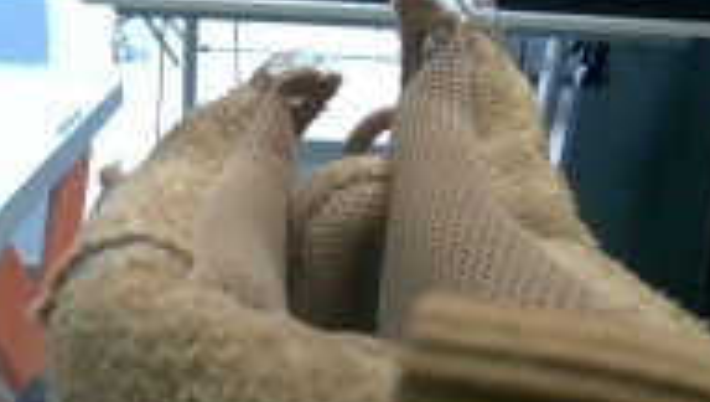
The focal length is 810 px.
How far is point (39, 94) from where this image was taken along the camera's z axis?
35.5 centimetres

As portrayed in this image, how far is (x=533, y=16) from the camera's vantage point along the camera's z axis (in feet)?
3.627

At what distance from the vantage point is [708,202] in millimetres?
1529

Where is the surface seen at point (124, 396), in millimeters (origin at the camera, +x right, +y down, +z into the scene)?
(-18, 15, 61)

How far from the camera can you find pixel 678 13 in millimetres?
1083

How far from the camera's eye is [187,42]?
5.399 feet

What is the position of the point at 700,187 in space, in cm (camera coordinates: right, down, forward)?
(60.8, -1.8, 155.2)

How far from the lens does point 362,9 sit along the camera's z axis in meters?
1.097

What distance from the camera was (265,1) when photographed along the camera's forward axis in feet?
3.642

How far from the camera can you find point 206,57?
1.730 meters
